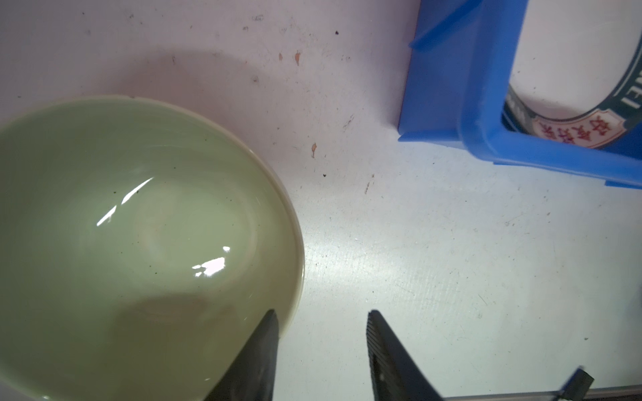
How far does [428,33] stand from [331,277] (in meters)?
0.189

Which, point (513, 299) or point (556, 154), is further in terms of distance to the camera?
point (513, 299)

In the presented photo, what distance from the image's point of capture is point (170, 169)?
15.5cm

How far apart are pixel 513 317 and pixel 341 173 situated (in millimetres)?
268

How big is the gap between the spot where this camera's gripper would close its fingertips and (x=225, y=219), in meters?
0.117

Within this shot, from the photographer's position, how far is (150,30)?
0.146m

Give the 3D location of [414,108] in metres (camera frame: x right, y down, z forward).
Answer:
(0.068, -0.061, 0.166)

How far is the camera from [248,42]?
158 mm

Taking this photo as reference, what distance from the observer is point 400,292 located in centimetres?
22.5

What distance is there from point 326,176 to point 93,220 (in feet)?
0.527

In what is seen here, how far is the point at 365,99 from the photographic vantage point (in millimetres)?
182

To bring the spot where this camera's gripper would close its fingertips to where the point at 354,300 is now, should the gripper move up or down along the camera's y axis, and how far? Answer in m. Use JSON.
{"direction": "down", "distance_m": 0.043}

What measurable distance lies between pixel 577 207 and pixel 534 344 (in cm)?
16.5

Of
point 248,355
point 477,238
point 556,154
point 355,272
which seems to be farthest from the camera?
point 477,238

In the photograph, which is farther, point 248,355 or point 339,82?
point 339,82

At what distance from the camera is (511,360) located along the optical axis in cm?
27.8

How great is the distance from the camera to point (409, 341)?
0.239m

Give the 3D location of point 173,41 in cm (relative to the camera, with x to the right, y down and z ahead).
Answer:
(-10.0, -9.6, 15.0)

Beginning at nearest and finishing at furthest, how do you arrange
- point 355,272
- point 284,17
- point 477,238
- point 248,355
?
point 248,355 < point 284,17 < point 355,272 < point 477,238

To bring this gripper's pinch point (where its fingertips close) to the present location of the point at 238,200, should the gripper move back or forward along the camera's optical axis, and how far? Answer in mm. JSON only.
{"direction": "forward", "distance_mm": 77}

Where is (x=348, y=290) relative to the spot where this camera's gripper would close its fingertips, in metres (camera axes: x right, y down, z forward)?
(0.025, 0.032, 0.119)

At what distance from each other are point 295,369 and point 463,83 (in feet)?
0.832

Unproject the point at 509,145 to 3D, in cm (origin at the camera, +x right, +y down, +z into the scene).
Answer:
(8.5, -2.1, 10.2)

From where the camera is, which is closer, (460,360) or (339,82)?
(339,82)

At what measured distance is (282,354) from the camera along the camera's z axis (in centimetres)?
21.1

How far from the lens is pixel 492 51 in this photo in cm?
9.4

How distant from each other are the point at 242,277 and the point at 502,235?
0.857 feet
